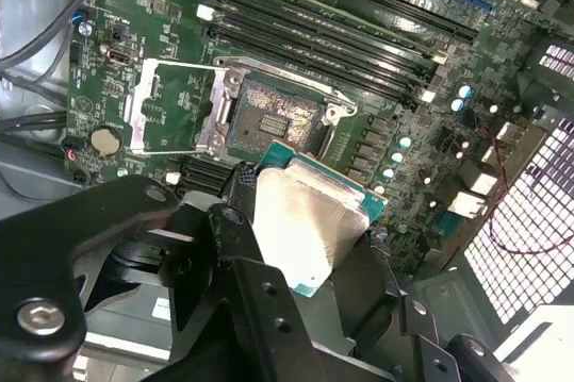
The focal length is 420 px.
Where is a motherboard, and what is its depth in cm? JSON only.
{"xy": [389, 85], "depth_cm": 28.2}
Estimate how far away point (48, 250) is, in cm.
7.2
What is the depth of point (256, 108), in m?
0.292
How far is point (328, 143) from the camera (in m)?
0.302
